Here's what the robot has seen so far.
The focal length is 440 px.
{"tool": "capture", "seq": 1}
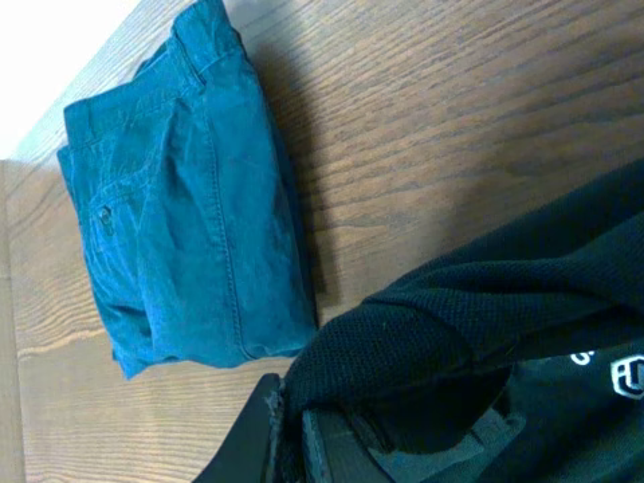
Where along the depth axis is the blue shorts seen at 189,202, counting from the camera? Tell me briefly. Depth: 28.3 cm.
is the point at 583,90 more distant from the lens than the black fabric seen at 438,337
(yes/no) yes
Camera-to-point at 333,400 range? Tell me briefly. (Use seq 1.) Around 8.0 cm.
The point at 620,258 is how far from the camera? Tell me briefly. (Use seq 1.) Somewhere near 12.1 cm.
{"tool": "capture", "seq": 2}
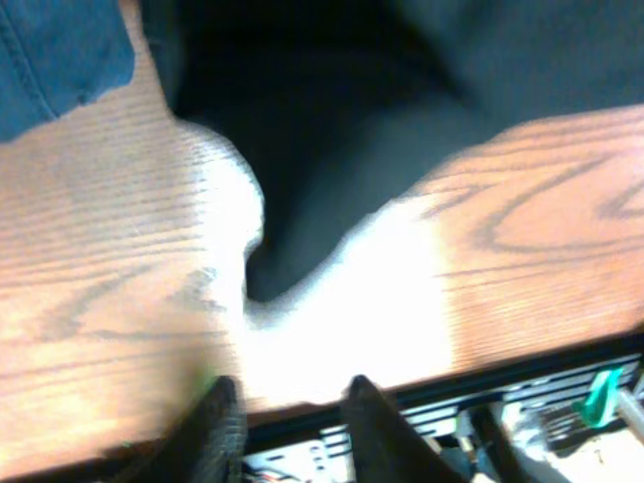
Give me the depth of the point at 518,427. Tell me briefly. Somewhere near 44.6 cm.
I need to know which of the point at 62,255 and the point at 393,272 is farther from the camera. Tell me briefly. The point at 393,272 is farther.
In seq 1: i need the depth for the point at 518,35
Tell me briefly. I'd estimate 25.1 cm.
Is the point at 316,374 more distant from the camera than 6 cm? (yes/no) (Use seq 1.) yes
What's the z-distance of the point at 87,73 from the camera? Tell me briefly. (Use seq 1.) Roughly 54.8 cm.
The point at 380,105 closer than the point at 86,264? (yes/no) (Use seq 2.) yes
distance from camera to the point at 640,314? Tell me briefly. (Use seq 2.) Estimated at 41.0 cm.
